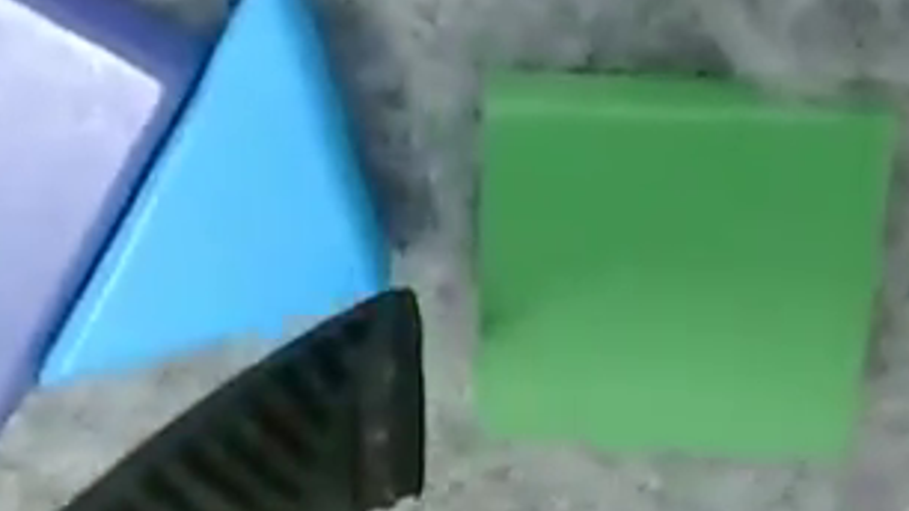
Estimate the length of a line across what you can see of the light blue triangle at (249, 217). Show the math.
True size: about 2.4 cm
Edge pixels: (154, 166), (381, 289)
Size in pixels = sqrt((381 - 154)^2 + (289 - 166)^2) = 258 px
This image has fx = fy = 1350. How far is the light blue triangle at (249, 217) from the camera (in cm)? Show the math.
Depth = focal length * true size / size in pixels = 1350 * 2.4 / 258 = 12.6 cm
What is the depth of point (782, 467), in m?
0.14
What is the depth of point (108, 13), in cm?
11.9
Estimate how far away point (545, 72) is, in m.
0.12
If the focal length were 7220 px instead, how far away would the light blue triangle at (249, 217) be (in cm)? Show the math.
Depth = focal length * true size / size in pixels = 7220 * 2.4 / 258 = 67.2 cm
